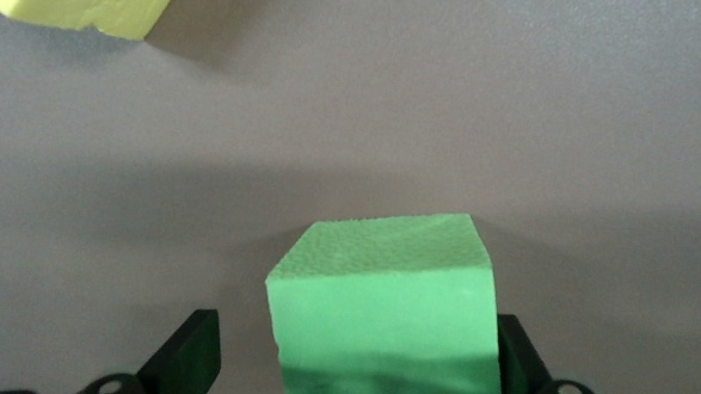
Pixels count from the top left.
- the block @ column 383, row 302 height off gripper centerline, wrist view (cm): 3.1 up
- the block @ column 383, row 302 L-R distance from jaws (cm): 1.0 to the right
